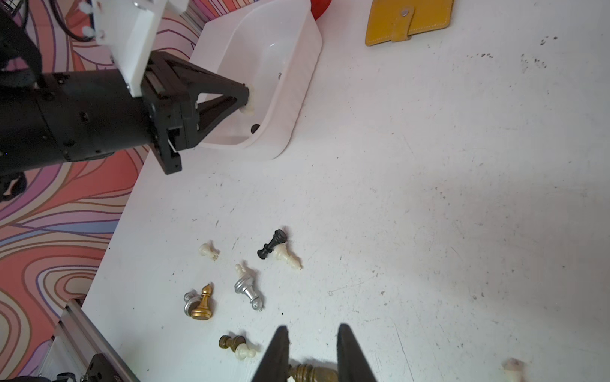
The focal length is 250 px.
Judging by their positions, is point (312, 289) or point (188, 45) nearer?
point (312, 289)

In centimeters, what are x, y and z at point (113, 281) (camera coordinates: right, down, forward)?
(-37.4, 16.4, 50.6)

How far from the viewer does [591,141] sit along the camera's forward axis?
19.6 cm

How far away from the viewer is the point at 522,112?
0.752 feet

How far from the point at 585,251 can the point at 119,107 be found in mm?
365

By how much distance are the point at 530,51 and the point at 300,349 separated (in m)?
0.367

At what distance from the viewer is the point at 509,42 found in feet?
0.843

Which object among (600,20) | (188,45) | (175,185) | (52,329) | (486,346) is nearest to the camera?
(486,346)

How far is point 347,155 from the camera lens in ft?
1.039

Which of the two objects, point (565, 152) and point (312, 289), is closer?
point (565, 152)

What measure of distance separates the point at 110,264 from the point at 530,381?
26.22 inches

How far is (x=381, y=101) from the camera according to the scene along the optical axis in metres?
0.318

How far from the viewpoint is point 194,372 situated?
12.94 inches

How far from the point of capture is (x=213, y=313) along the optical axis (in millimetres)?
346

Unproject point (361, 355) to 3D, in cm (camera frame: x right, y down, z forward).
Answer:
(1.8, 4.7, 7.6)

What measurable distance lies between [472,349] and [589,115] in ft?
0.672

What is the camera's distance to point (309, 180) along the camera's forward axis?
1.103 feet

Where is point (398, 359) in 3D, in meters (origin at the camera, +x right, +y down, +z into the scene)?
(0.083, 0.138, 0.217)

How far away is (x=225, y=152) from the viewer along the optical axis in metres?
0.457

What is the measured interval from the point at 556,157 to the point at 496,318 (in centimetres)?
13.6

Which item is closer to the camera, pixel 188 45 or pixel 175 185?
pixel 175 185

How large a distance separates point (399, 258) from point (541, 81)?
0.674ft

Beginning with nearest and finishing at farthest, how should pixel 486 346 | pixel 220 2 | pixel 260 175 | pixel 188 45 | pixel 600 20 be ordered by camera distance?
pixel 486 346 < pixel 600 20 < pixel 260 175 < pixel 220 2 < pixel 188 45
